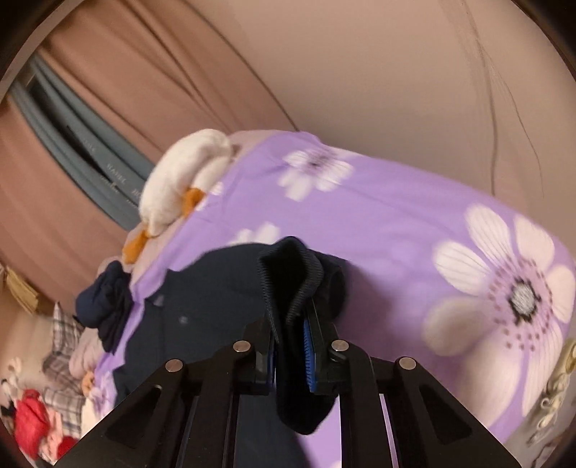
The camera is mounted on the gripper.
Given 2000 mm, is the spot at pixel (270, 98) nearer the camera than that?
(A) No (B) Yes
(B) Yes

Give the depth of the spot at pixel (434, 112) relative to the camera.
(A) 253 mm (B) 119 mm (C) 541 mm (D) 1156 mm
(C) 541 mm

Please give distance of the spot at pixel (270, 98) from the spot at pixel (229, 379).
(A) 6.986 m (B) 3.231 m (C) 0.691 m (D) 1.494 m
(D) 1.494 m

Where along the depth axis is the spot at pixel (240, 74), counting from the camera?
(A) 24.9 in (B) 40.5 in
(B) 40.5 in

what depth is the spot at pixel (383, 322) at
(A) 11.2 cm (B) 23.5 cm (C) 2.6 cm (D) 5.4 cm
(B) 23.5 cm

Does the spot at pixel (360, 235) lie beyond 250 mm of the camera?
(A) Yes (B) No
(A) Yes

